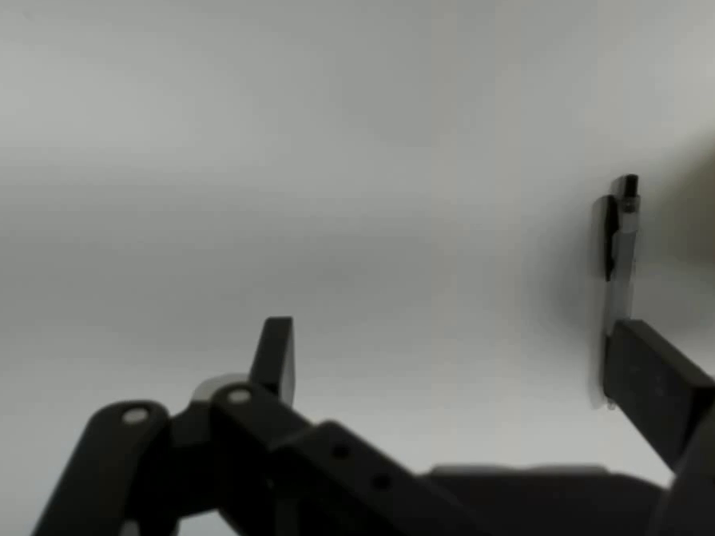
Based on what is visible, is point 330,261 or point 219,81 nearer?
point 219,81

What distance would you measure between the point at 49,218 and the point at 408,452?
25.8 cm

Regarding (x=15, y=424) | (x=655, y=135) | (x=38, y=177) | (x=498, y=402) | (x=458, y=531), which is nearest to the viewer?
(x=458, y=531)

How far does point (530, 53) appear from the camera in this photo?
264 millimetres

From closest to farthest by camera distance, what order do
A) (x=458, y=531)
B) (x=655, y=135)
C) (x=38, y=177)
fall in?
(x=458, y=531) → (x=655, y=135) → (x=38, y=177)

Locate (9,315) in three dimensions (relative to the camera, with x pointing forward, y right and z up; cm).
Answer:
(35.9, -21.6, -3.0)

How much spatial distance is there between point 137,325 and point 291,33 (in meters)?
0.196

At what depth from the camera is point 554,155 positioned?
284 millimetres

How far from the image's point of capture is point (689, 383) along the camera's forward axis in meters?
0.127

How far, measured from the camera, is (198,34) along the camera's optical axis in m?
0.273

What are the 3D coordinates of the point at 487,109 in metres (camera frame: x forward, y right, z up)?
(0.277, 0.061, 0.075)

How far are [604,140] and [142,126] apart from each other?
22.6 cm

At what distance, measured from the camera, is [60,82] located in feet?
0.947

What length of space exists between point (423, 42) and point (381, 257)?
11.0cm

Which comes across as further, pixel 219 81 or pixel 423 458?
pixel 423 458

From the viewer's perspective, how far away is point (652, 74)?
264 millimetres

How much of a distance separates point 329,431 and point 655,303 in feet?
0.889

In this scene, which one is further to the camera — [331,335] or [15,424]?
[15,424]

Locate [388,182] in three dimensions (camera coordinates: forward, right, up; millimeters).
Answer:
(298, 16, 43)

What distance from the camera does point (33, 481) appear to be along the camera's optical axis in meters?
0.429

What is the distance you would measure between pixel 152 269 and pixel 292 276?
82 millimetres

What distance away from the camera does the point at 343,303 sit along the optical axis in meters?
0.332

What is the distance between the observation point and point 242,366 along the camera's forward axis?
0.360m
